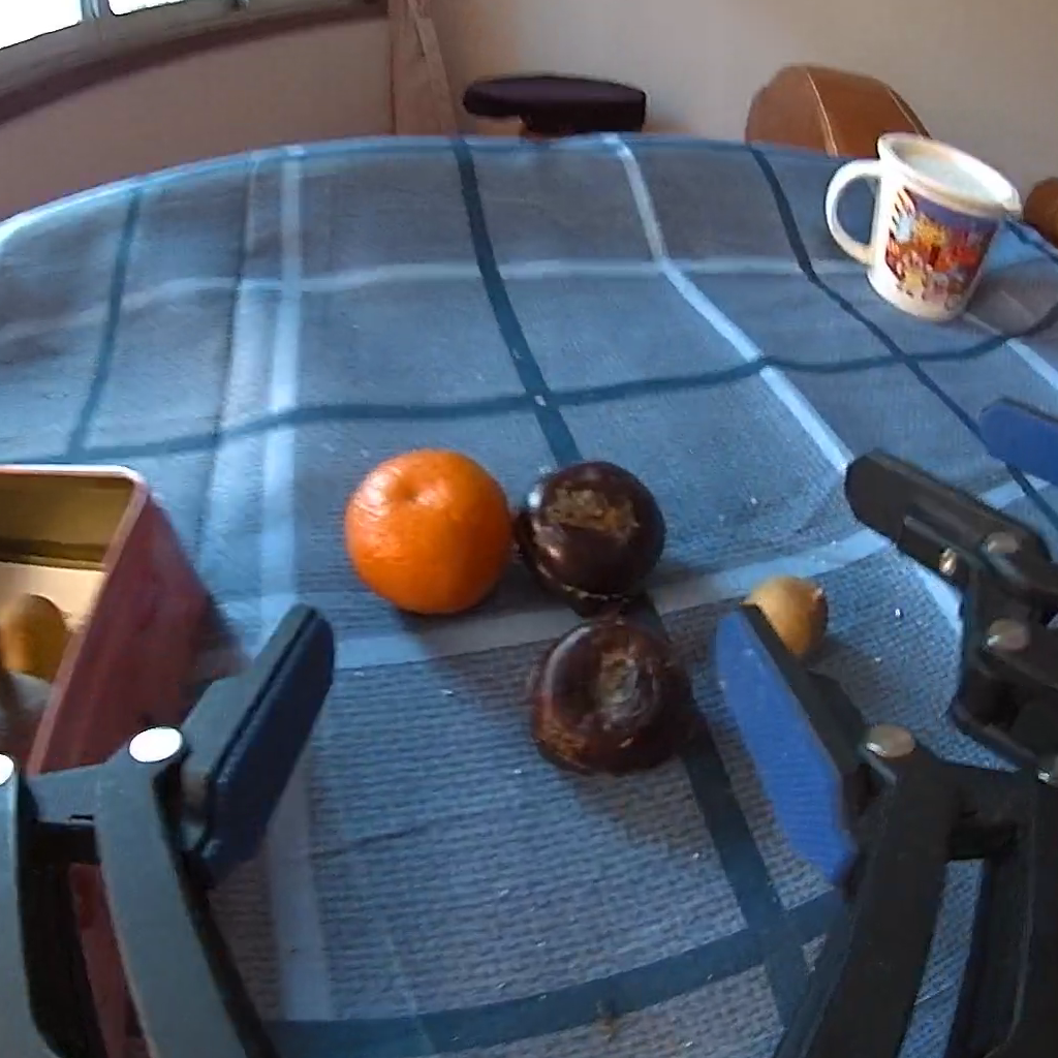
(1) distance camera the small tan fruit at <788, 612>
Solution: 15.4 cm.
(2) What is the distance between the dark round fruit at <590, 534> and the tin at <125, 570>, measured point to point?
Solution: 12.2 cm.
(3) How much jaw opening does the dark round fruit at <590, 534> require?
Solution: 4.1 cm.
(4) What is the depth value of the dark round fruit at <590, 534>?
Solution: 17.1 cm.
